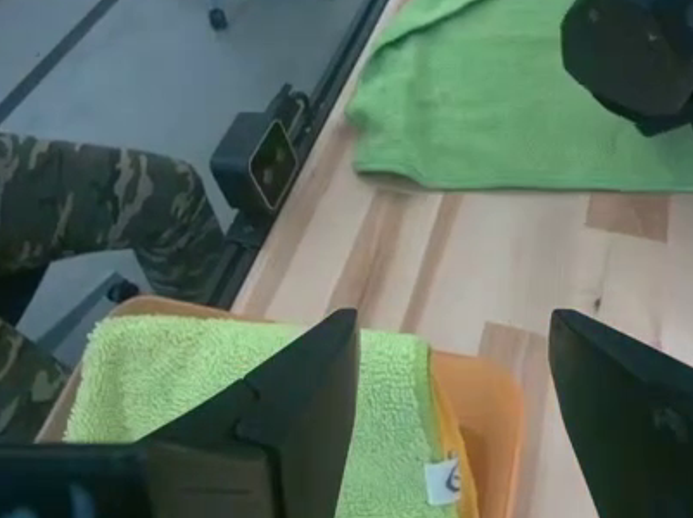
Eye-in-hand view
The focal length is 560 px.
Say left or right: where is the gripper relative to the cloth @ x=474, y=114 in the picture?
Left.

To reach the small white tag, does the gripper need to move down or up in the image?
Down.

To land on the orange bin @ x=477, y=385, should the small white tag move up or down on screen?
Up.

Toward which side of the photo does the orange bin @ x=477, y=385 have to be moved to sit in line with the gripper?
Left.

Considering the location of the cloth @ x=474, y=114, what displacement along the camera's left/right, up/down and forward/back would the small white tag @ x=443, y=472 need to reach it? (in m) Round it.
Right 0.04 m, then up 0.17 m, then forward 0.18 m.

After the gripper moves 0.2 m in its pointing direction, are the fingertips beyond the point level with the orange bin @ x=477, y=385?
Yes.

